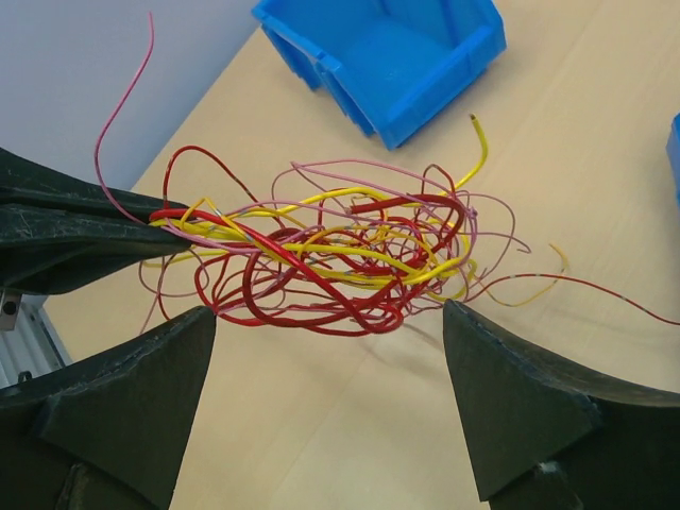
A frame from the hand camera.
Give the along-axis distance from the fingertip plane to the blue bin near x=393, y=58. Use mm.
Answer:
425 mm
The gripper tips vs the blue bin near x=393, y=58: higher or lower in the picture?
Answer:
lower
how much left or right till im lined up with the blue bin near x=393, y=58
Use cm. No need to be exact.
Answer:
right: 7 cm
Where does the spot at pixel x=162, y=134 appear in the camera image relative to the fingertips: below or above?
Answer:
above
